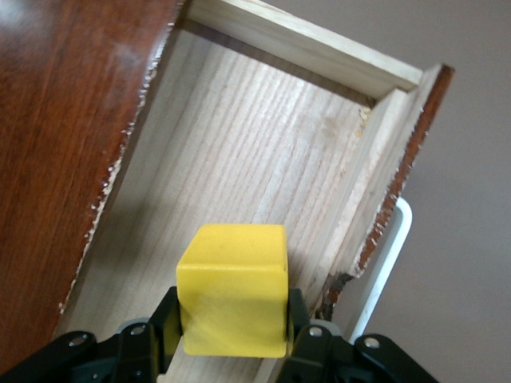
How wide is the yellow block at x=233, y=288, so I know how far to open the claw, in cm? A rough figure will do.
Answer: Approx. 5 cm
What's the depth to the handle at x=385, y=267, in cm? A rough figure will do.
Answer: Approx. 23 cm
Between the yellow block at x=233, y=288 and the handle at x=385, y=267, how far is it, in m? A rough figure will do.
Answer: Approx. 0.14 m
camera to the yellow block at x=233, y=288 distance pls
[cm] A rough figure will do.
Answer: Approx. 13 cm
